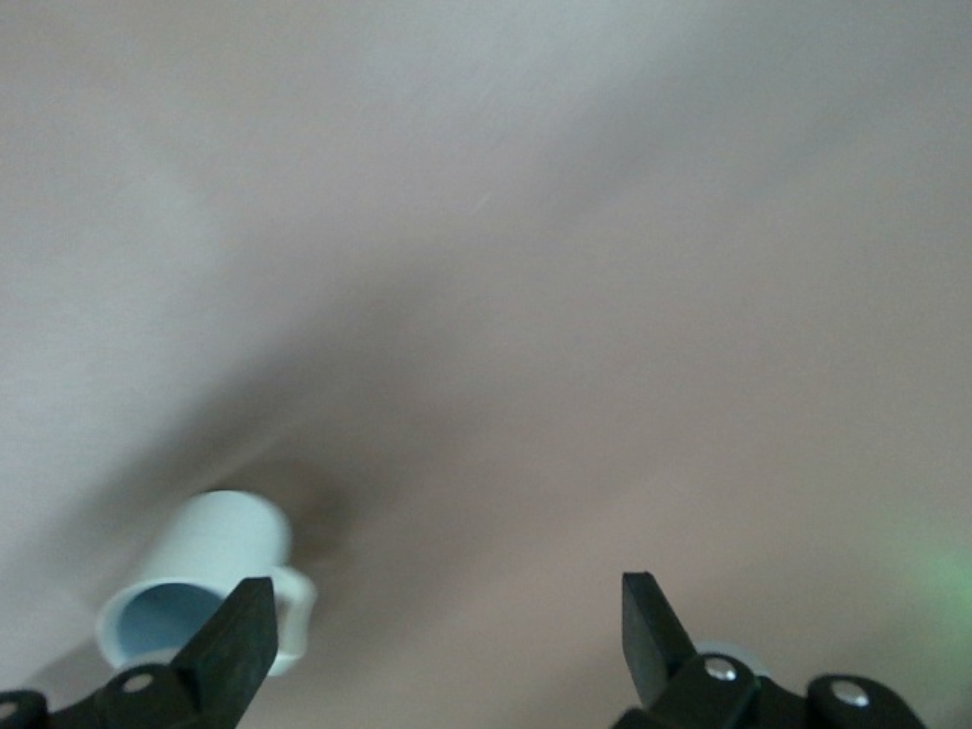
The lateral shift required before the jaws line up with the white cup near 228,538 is 14.5 centimeters to the left.
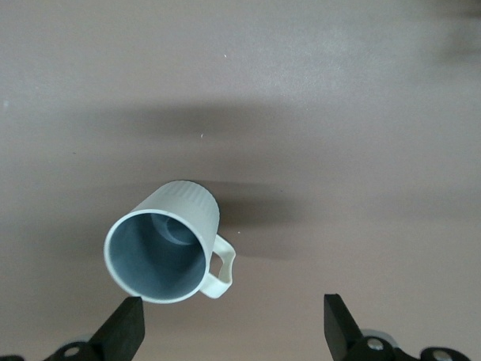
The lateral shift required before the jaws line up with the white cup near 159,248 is 8.8 centimeters to the left.
